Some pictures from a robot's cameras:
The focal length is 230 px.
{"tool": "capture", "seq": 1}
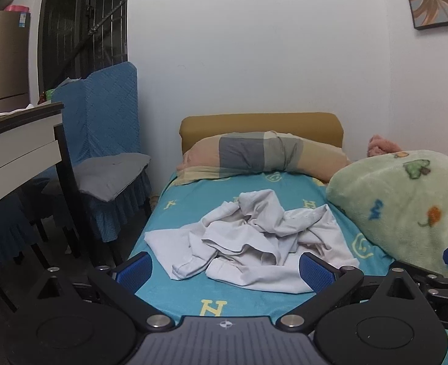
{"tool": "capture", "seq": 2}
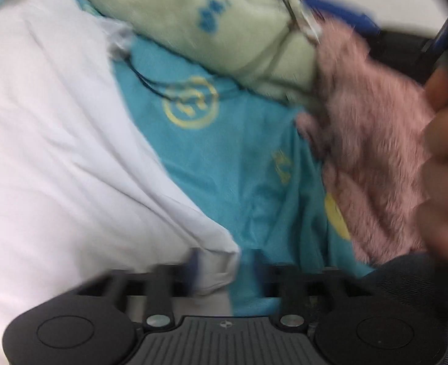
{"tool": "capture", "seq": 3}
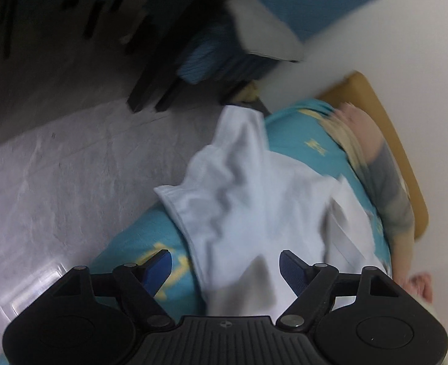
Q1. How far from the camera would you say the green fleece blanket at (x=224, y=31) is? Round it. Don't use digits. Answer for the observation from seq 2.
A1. twenty-seven centimetres

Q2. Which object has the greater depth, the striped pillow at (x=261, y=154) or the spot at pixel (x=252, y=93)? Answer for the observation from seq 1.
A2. the spot at pixel (x=252, y=93)

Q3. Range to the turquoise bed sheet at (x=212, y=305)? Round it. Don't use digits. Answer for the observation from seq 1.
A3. thirty-three centimetres

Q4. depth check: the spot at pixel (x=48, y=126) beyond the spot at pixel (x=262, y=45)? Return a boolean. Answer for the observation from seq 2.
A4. false

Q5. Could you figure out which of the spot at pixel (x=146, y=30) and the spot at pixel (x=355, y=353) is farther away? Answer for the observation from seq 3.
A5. the spot at pixel (x=146, y=30)

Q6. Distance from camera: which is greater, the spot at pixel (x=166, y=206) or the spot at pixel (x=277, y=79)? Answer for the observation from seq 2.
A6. the spot at pixel (x=277, y=79)

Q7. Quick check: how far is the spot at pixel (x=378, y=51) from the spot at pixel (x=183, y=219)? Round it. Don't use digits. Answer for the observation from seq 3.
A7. one hundred four centimetres

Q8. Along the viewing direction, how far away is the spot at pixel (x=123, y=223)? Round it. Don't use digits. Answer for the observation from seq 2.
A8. fourteen centimetres

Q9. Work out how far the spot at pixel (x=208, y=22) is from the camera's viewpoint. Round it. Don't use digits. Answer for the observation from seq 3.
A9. forty-four centimetres

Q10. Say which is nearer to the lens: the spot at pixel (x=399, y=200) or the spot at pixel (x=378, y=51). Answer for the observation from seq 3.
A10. the spot at pixel (x=399, y=200)

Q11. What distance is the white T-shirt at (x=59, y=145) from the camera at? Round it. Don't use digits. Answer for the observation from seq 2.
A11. fourteen centimetres

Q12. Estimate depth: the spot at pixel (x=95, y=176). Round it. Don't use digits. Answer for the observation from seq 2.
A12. fourteen centimetres

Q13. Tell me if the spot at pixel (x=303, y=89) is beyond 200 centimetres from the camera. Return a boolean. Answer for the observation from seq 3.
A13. false

